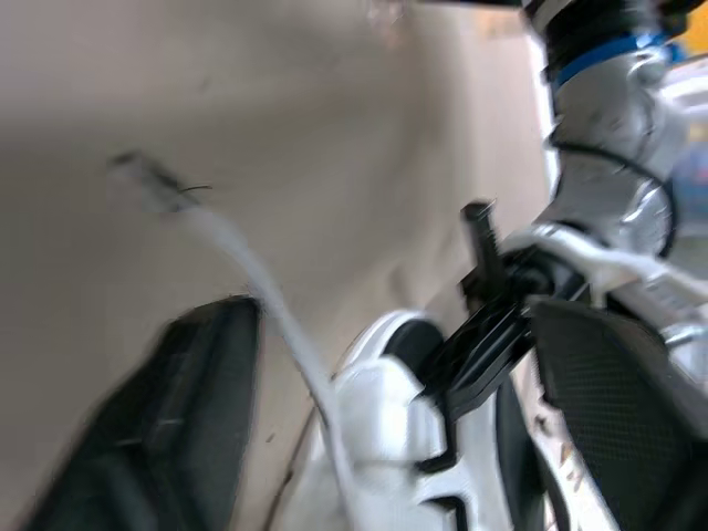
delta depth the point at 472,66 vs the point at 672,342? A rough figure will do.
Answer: 8 inches.
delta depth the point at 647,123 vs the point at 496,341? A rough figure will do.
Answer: 1 inch.
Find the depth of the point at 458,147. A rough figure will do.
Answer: 13 inches.
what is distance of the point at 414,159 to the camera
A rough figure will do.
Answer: 10 inches.
